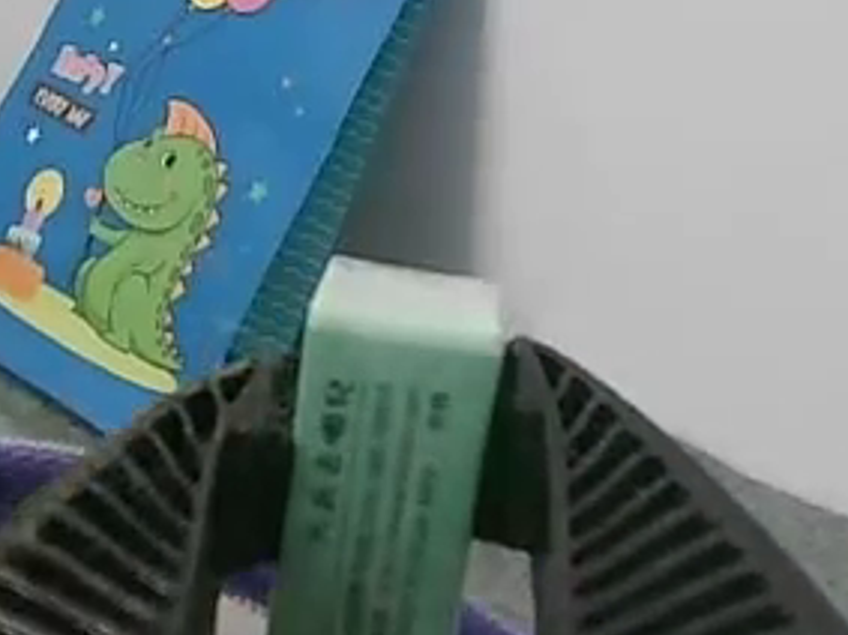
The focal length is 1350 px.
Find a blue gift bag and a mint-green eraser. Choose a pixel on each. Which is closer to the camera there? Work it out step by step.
Blue gift bag: pixel (208, 151), depth ≈ 54.0 cm
Mint-green eraser: pixel (370, 570), depth ≈ 11.6 cm
Compare the depths: 11.6 < 54.0
Answer: mint-green eraser
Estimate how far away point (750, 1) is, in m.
0.475
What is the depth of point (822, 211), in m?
0.471
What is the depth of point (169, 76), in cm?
56.6
